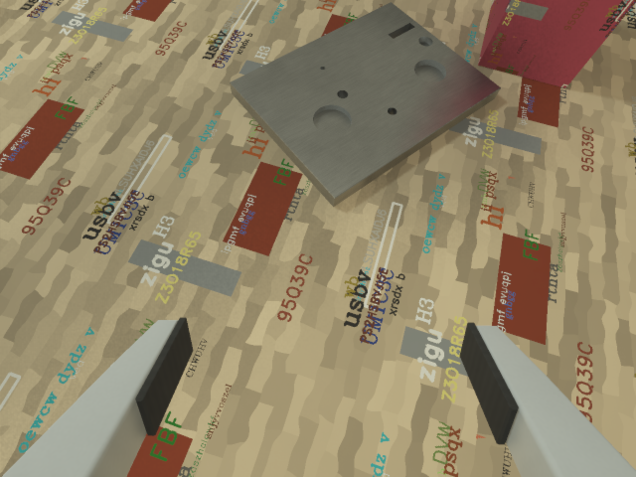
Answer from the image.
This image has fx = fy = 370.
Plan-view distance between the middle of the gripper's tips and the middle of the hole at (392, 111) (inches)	8.0
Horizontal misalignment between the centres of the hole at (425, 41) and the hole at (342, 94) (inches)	4.0
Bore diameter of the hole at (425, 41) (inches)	0.5
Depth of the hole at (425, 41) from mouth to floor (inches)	0.2
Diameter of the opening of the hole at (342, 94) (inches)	0.4
